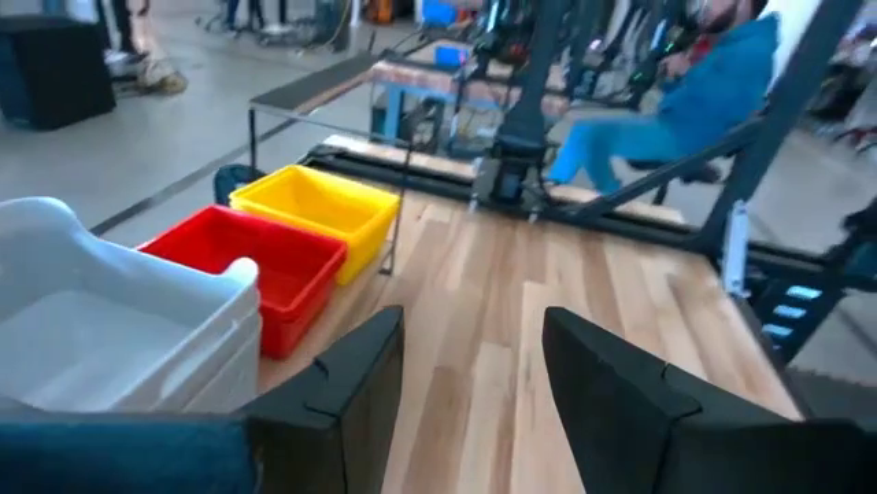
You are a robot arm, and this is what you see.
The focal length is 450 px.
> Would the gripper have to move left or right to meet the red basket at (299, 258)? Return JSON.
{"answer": "left"}
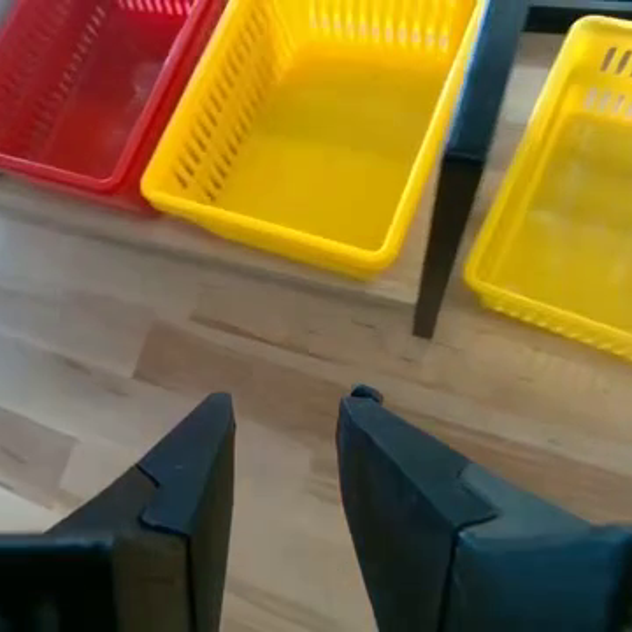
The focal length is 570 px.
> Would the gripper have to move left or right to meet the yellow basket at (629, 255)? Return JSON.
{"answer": "right"}
